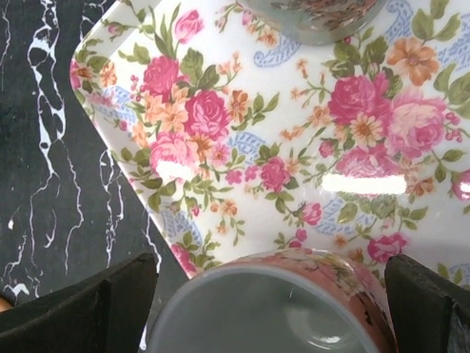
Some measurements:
Say how far the tool tip is from the floral tray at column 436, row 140.
=> 10.7 cm
